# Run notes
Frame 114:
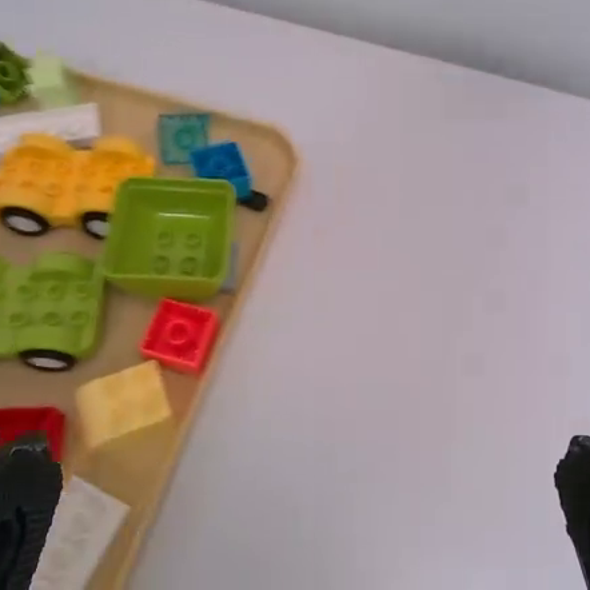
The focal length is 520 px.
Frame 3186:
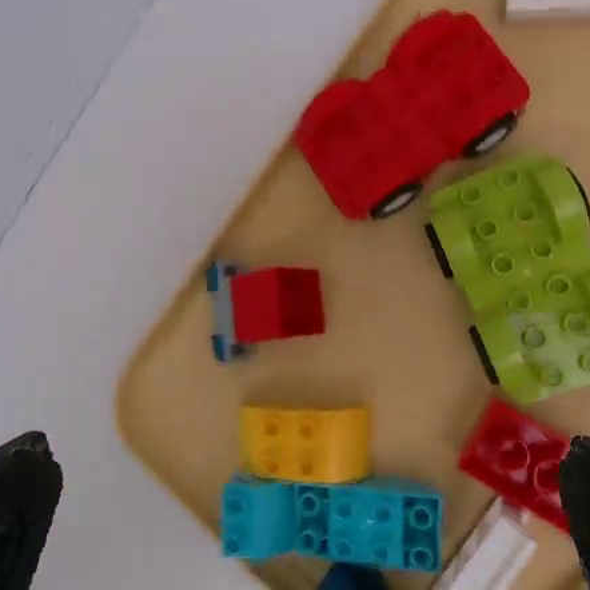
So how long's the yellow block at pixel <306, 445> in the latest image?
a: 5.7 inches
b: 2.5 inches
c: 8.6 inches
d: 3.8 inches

b: 2.5 inches

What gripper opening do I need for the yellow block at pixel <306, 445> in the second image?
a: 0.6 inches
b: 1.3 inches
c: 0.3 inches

b: 1.3 inches

